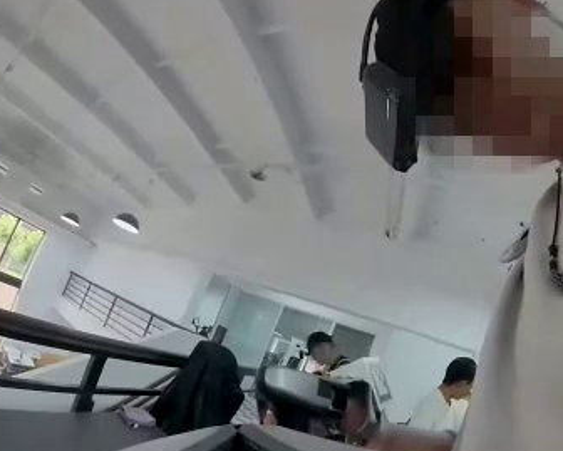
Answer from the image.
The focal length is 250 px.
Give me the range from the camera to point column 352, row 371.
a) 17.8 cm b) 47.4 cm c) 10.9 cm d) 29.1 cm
d
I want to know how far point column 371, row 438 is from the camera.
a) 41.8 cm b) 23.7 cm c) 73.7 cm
b
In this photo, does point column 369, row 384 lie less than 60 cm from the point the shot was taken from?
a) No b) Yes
b
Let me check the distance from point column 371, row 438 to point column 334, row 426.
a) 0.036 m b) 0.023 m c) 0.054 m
c
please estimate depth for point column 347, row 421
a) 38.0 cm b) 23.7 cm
b
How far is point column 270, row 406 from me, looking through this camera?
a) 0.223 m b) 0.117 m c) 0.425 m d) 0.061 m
a
